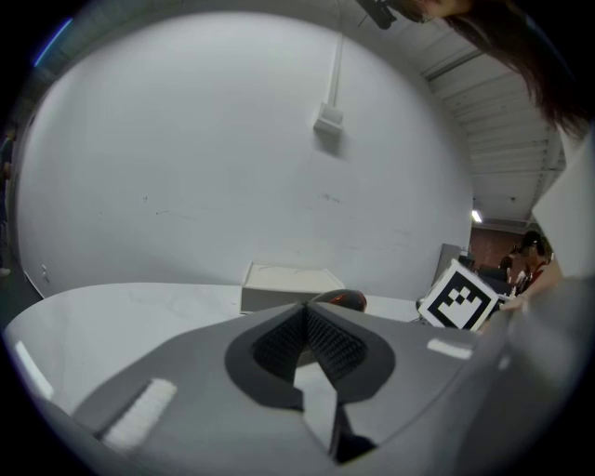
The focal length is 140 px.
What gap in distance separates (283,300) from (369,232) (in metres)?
0.399

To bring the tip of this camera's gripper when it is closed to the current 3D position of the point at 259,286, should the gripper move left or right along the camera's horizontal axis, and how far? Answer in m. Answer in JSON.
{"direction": "left", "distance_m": 0.093}

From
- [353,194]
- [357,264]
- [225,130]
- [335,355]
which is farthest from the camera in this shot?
[357,264]

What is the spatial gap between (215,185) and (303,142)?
0.297 m

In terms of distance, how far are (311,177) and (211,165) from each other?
0.987 ft

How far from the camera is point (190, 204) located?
0.335 metres

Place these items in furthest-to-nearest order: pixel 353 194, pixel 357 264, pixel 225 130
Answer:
pixel 357 264
pixel 353 194
pixel 225 130

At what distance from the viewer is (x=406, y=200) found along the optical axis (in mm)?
543

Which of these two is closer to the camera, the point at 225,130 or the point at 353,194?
the point at 225,130

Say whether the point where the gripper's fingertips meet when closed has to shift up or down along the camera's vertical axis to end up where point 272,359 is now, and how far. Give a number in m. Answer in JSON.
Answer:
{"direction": "down", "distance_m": 0.017}

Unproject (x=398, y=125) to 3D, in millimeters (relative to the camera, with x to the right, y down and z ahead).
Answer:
(476, -534, 489)

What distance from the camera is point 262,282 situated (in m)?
0.306

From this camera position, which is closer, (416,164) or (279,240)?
(279,240)

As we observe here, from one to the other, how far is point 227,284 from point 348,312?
40.4 centimetres

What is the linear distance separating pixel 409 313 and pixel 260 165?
26.59 inches

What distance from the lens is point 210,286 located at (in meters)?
0.341

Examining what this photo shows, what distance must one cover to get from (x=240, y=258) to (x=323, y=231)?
27.3 cm

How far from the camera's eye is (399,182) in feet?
1.701

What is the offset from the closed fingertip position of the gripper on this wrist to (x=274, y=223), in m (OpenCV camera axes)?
(-0.082, -0.090, 0.296)

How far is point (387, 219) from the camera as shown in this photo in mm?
520

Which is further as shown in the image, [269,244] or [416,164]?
[416,164]

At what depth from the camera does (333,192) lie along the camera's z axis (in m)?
0.442

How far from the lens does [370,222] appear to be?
49.8 centimetres

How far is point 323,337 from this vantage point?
81 millimetres

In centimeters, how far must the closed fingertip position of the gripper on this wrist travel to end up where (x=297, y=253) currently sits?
32.5

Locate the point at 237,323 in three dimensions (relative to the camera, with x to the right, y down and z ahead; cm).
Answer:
(-3.7, 5.3, 7.1)

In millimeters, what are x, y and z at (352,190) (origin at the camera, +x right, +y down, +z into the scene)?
(184, -161, 460)
